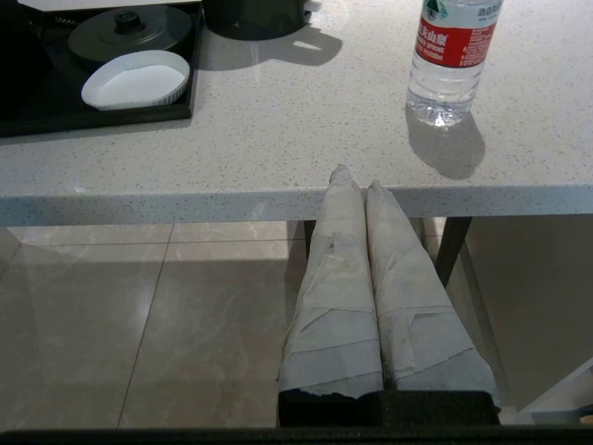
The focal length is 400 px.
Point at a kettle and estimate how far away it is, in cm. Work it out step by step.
Location: (243, 19)
Opposite edges: (205, 20), (307, 20)
Apparent size = 307 - 205 = 102 px
Actual size: about 11.9 cm
Depth = focal length * actual size / apparent size = 400 * 11.9 / 102 = 46.7 cm
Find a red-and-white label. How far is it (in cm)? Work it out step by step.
Location: (457, 26)
Opposite edges: (417, 33), (492, 33)
Apparent size = 492 - 417 = 75 px
Actual size: about 5.7 cm
Depth = focal length * actual size / apparent size = 400 * 5.7 / 75 = 30.4 cm
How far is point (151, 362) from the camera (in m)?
1.108
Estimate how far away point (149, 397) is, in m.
1.054
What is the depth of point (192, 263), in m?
1.291
